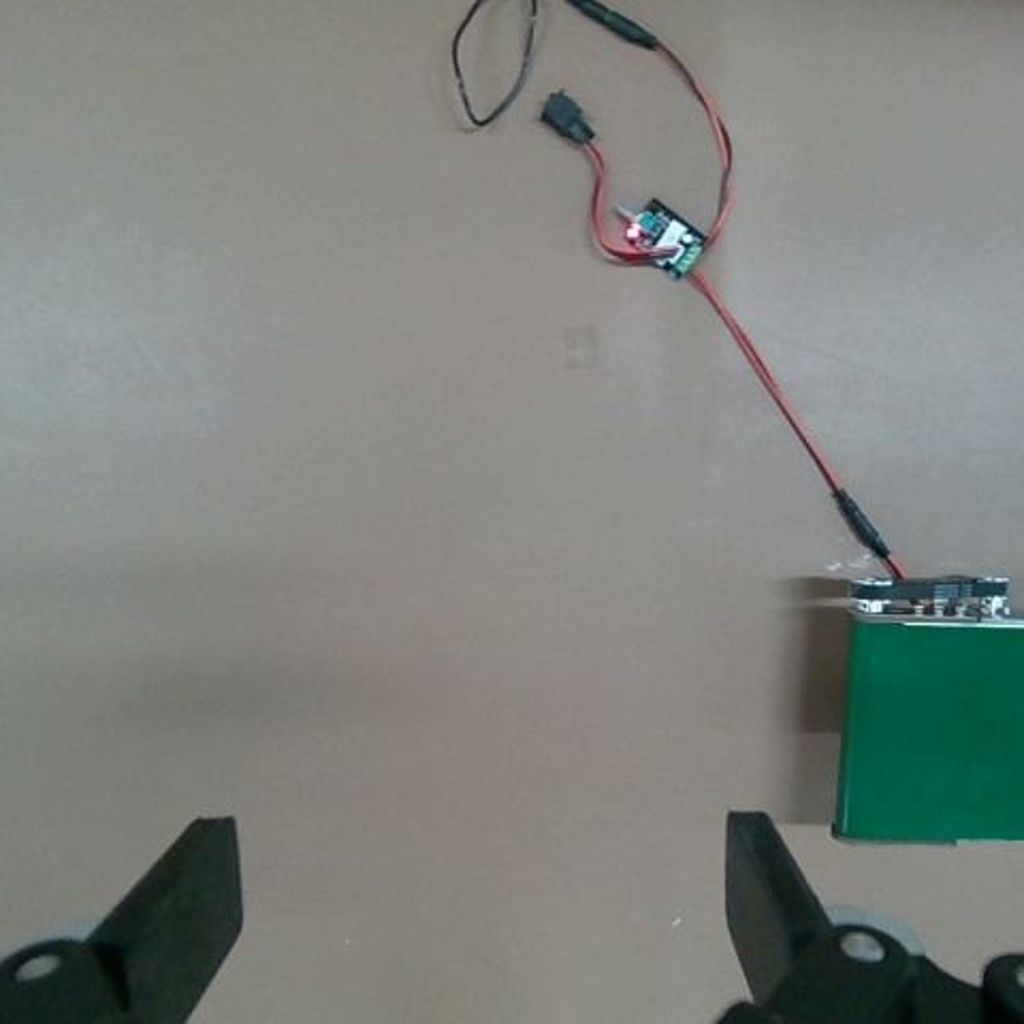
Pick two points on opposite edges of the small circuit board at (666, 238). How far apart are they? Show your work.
Real size ≈ 6.0 cm
Edges: (628, 207), (694, 261)
Size in the image = √((694 − 628)² + (261 − 207)²) = 85 px
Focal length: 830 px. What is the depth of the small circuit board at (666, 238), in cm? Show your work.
Depth = focal length × real size / size in the image = 830 × 6.0 / 85 = 58.6 cm
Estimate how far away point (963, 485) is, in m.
0.60
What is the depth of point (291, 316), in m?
0.57
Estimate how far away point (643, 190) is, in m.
0.57
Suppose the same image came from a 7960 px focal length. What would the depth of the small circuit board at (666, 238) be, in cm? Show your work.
Depth = focal length × real size / size in the image = 7960 × 6.0 / 85 = 561.9 cm
